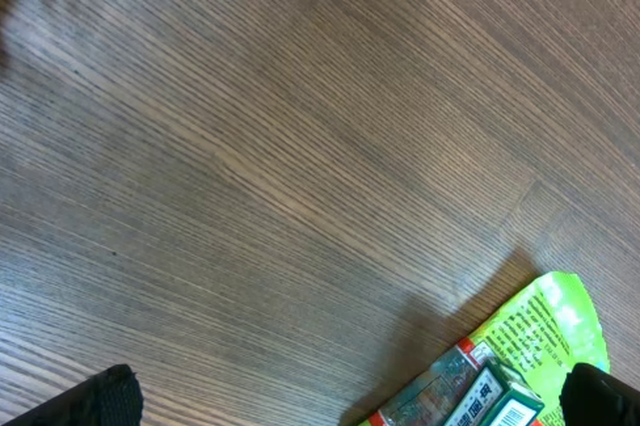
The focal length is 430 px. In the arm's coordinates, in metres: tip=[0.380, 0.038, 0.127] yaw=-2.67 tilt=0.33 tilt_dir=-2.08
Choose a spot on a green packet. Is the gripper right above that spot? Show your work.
Green packet: pixel (540, 333)
Where the gripper would land: (279, 230)
Offset right in the picture ≈ 0.160 m
Offset up in the picture ≈ -0.074 m
Picture right, in the arm's axes = (cos(yaw), sin(yaw)) = (cos(-2.67), sin(-2.67)) = (-0.891, -0.454)
Picture up, in the arm's axes = (-sin(yaw), cos(yaw)) = (0.454, -0.891)
Move = offset right × picture right + offset up × picture up = 0.160 × (-0.891, -0.454) + (-0.074) × (0.454, -0.891) = (-0.176, -0.007) m
New position = tip + move = (0.380, 0.038) + (-0.176, -0.007) = (0.204, 0.031) m
Length of the move = √((-0.176)² + (-0.007)²) = 0.176 m
Lined up (within 0.02 m)? 0.176 ≥ 0.02, so no
